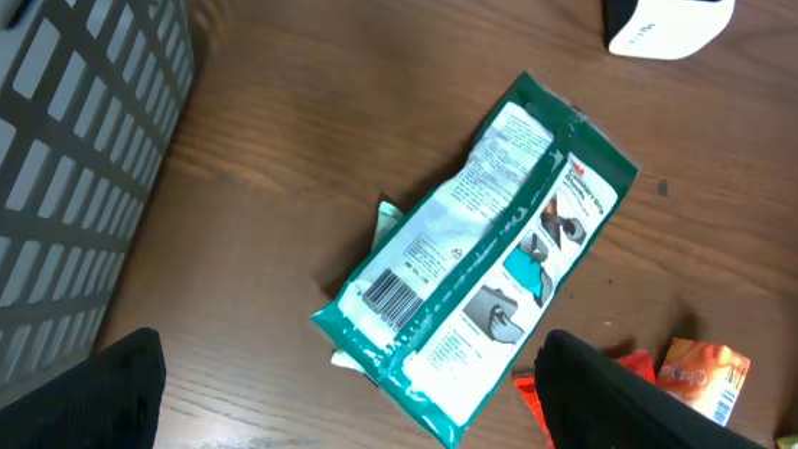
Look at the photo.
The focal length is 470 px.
### What lateral offset do the fingertips have to make up to be aligned with the orange packet at (704, 370)? Roughly is fine.
Right: 27 centimeters.

### tool tip to the barcode at (390, 296), distance please
Roughly is fine.
25 centimeters.

### Along the direction of approach, how far does the orange packet at (704, 370) lie ahead of the tips? Roughly is fine.
18 centimeters.

